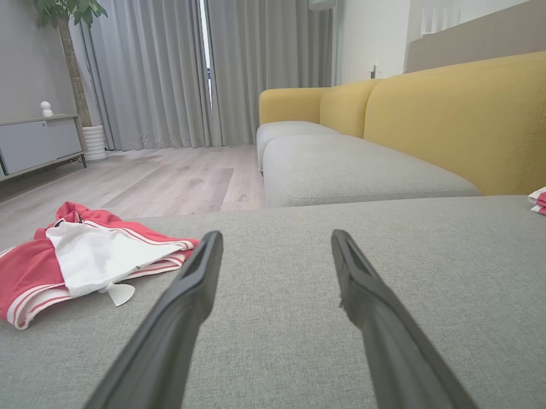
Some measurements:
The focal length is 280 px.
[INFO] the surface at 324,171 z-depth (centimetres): 80.6
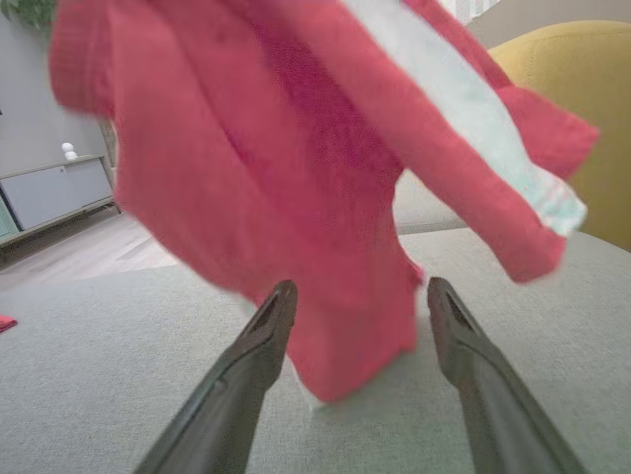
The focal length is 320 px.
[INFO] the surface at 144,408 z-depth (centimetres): 25.2
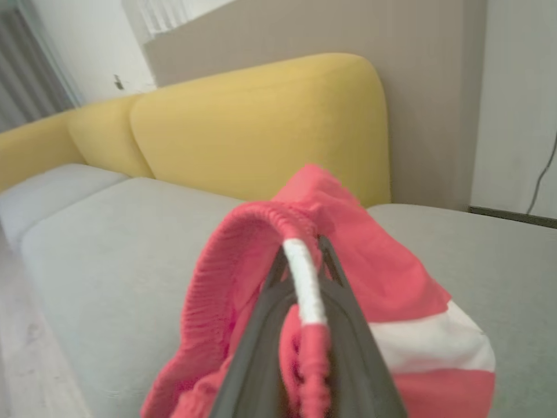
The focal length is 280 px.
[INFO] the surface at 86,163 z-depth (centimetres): 226.8
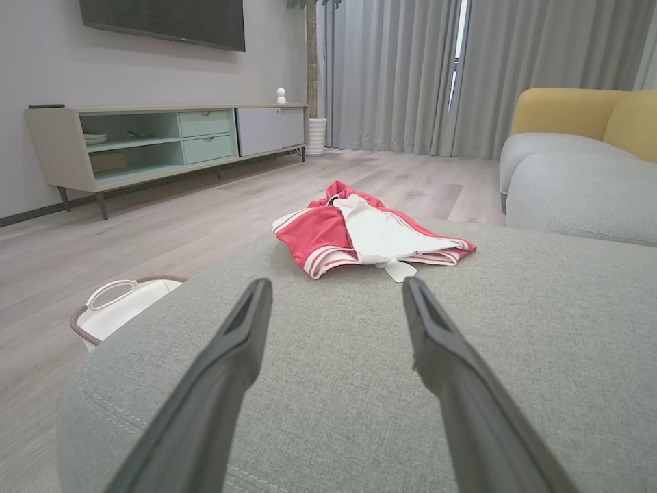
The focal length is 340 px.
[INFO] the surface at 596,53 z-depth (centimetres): 280.7
